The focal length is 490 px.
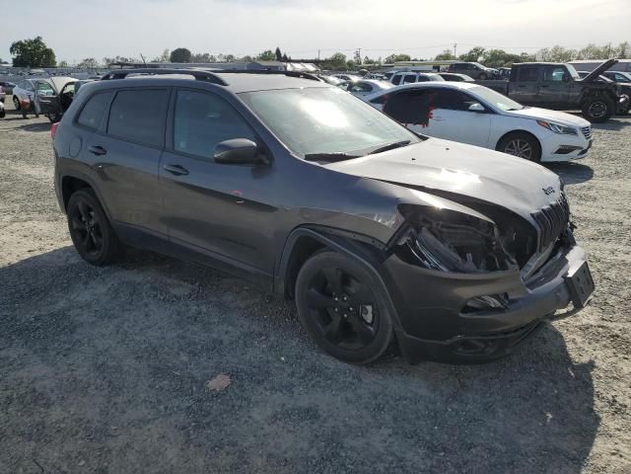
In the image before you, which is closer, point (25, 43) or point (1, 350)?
point (1, 350)

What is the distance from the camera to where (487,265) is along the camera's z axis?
2609 millimetres

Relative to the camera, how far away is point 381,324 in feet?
9.37

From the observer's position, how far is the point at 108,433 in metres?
2.61

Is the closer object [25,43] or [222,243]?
[222,243]

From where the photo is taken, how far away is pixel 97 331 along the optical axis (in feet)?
11.9

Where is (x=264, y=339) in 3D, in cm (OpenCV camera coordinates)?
(-36, 72, 348)

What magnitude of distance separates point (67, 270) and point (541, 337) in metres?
4.13

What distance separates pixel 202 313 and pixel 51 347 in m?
1.05

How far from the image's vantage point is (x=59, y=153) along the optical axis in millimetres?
4703

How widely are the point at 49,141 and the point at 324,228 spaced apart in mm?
12899

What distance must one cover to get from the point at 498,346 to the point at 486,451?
0.55m

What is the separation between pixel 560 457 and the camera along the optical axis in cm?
239

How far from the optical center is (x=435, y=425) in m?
2.64

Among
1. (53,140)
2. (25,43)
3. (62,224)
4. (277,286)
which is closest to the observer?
(277,286)

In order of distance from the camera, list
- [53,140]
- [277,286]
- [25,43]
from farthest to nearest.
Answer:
[25,43], [53,140], [277,286]

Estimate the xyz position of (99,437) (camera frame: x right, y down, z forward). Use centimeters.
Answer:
(-113, 104, 257)

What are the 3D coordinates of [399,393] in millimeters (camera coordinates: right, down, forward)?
(492, 913, 2889)

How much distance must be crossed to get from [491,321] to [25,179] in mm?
8590

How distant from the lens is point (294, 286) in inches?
131

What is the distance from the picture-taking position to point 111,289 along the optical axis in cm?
427

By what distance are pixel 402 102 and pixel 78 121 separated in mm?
6541

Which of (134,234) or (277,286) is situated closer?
(277,286)
